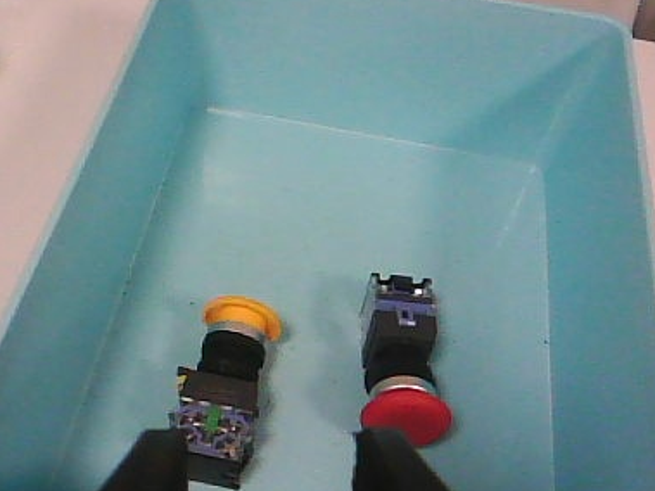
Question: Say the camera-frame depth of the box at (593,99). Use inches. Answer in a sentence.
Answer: The depth of the box at (593,99) is 18.1 inches.

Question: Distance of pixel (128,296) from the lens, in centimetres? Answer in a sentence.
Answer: Pixel (128,296) sits 42.0 centimetres from the camera.

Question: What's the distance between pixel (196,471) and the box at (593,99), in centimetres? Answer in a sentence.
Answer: The straight-line distance between pixel (196,471) and the box at (593,99) is 27.9 centimetres.

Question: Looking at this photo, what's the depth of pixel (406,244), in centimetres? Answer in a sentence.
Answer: The estimated depth of pixel (406,244) from the camera is 46.6 centimetres.

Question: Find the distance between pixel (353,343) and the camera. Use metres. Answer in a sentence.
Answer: From where the picture was taken, pixel (353,343) is about 0.421 metres away.

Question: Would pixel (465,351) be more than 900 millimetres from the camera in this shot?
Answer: Nope.

